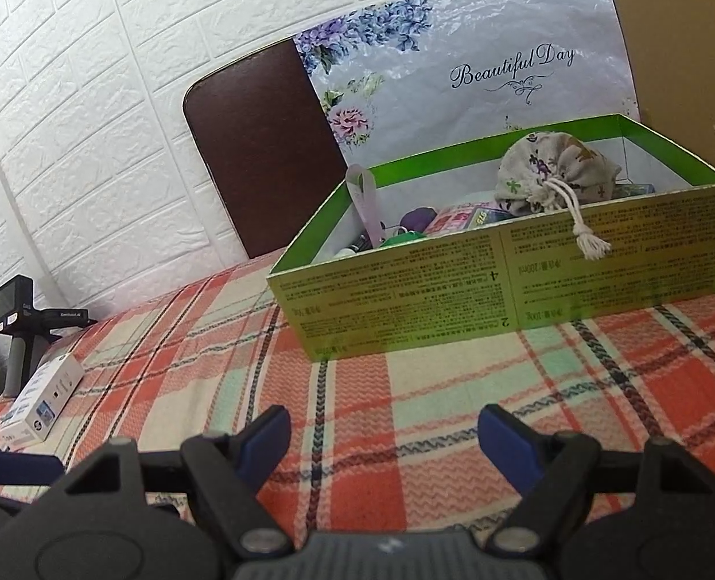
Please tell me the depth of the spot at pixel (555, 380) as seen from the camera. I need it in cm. 18.2 centimeters
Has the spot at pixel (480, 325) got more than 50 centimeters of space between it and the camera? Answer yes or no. no
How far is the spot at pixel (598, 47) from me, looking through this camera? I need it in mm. 419 millimeters
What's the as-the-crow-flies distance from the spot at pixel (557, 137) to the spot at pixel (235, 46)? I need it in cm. 41.5 centimeters
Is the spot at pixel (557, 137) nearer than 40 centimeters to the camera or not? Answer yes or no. yes
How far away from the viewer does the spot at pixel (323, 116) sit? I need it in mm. 479 millimeters
